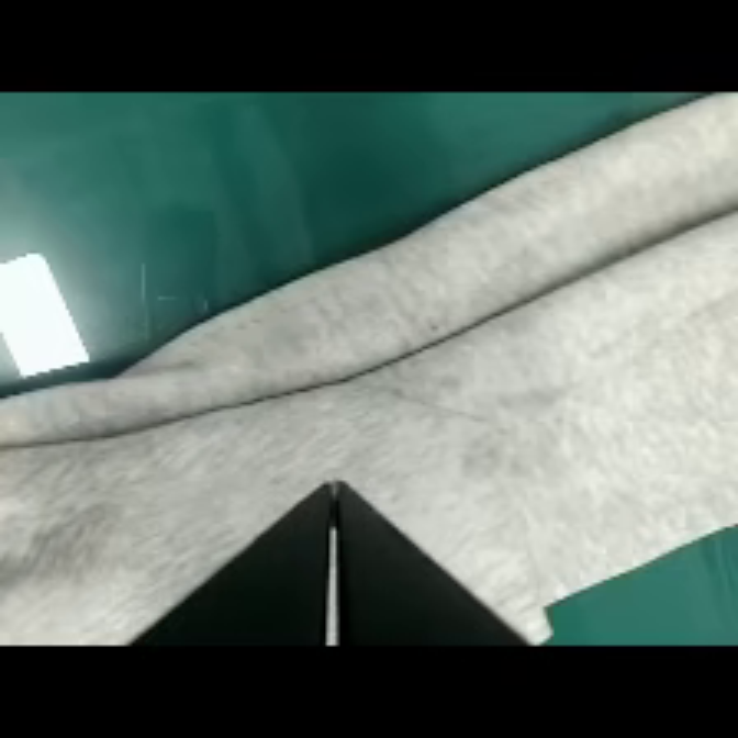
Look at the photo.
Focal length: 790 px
The depth gap between the surface at (x=51, y=192) and the farther surface at (x=574, y=611) is 2.4 inches.
The camera depth at the surface at (x=70, y=159) is 8.7 inches.
The Euclidean distance from the surface at (x=70, y=159) to the surface at (x=574, y=611) measures 8.8 inches.
